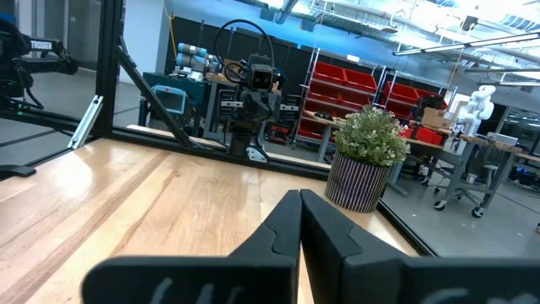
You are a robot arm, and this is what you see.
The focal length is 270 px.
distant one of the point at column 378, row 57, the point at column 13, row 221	The point at column 378, row 57.
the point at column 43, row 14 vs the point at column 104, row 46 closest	The point at column 104, row 46.
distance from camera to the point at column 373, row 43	513 centimeters.
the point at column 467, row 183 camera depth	328 centimeters.
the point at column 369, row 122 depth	60 centimeters.
